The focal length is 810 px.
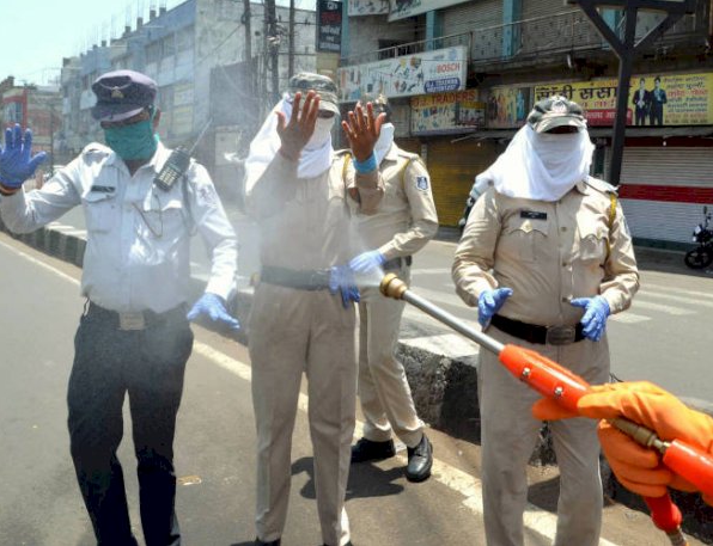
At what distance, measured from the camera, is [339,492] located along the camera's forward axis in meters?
3.39

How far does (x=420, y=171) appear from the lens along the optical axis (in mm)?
4293

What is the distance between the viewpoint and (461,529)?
364 centimetres

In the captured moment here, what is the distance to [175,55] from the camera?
44.9 meters

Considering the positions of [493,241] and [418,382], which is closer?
[493,241]

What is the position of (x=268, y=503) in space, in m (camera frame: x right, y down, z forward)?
(-0.36, 0.96, 3.34)

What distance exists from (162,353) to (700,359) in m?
6.13

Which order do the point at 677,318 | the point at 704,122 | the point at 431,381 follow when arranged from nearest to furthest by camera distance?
the point at 431,381, the point at 677,318, the point at 704,122

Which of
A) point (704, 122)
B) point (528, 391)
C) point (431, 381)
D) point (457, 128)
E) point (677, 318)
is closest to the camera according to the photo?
point (528, 391)

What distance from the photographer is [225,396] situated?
18.7 feet

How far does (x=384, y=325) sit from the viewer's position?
13.8 ft

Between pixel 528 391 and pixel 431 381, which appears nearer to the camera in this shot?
pixel 528 391

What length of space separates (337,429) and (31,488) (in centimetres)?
177

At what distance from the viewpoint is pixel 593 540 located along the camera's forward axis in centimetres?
296

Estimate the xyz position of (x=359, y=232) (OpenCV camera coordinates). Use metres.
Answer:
(0.02, -0.22, 4.30)

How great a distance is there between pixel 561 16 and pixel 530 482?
18.1m

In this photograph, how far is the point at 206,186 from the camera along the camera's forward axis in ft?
10.5

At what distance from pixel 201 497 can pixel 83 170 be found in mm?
1744

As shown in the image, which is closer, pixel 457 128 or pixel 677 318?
pixel 677 318

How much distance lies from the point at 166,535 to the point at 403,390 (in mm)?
1472

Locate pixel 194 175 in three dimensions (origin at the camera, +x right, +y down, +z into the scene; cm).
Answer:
(-64, -39, 318)

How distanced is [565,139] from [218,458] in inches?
104

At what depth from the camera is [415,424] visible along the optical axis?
14.0 feet
